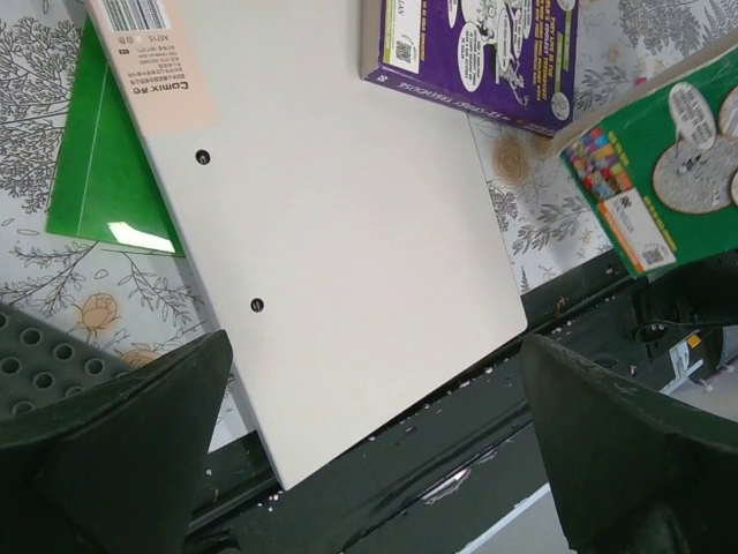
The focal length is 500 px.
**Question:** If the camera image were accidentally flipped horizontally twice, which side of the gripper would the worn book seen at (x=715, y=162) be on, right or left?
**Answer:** right

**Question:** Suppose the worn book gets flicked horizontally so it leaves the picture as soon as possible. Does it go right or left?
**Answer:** right

